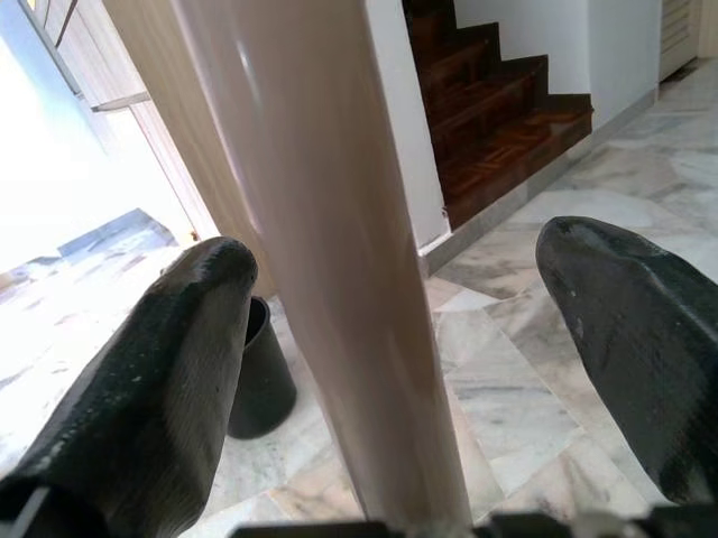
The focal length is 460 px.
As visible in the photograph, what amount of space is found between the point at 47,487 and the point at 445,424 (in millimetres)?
102

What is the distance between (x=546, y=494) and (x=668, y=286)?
0.94 meters

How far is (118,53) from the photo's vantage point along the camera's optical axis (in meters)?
1.34

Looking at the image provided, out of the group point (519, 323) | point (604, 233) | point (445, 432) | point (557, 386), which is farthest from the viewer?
point (519, 323)

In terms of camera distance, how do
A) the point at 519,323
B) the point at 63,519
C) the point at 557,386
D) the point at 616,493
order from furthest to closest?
the point at 519,323
the point at 557,386
the point at 616,493
the point at 63,519

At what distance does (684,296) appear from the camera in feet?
0.20

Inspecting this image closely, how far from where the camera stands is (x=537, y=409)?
98.1cm

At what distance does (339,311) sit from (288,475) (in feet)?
3.45

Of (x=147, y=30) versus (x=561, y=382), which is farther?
(x=147, y=30)

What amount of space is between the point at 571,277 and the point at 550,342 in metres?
1.14

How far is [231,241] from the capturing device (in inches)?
4.44

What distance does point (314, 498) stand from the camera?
96.6 cm

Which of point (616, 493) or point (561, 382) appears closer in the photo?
point (616, 493)

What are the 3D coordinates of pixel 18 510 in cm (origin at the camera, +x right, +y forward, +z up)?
(-6.8, 9.1, -4.8)

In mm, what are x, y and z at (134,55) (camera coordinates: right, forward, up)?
(-621, 1240, 596)

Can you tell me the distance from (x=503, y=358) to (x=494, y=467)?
297mm

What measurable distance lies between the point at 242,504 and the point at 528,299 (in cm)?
90.5

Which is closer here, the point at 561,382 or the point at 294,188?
the point at 294,188

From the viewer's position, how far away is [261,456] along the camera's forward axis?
1103 mm

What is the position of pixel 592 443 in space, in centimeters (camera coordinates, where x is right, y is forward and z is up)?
(46.7, 89.0, -34.5)

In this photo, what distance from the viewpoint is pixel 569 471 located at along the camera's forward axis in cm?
86.2

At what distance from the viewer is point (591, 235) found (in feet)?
0.28

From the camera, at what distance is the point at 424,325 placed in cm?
11.6
